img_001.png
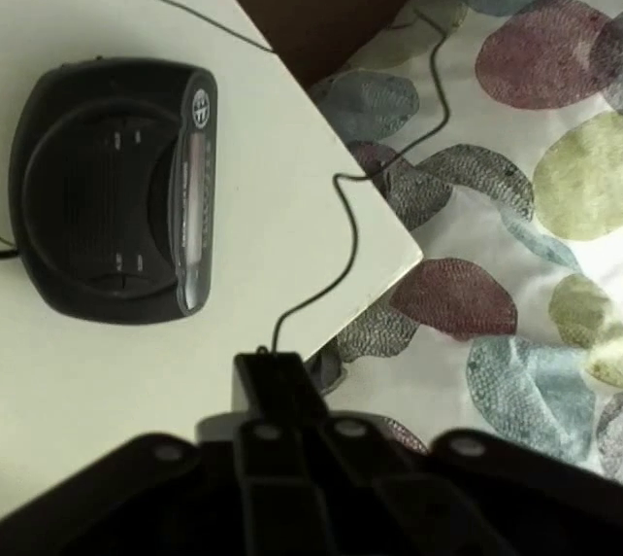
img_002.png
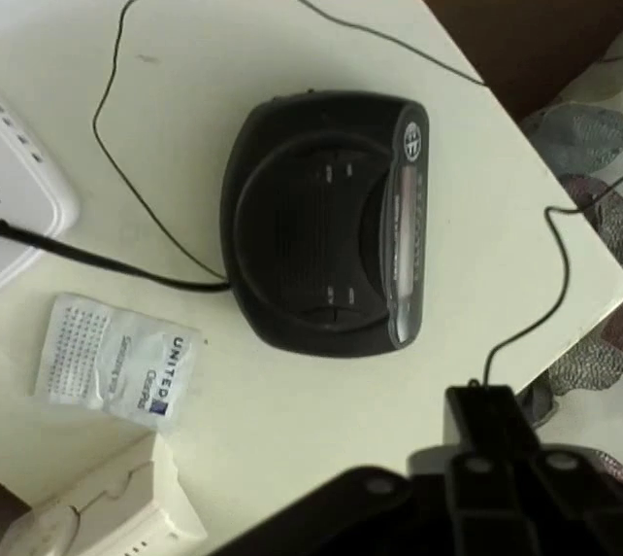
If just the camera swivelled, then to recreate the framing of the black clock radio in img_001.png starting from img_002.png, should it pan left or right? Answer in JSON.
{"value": "right"}
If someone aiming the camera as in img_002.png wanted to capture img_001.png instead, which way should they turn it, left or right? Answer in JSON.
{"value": "right"}
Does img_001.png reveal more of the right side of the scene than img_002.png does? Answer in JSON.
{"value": "yes"}
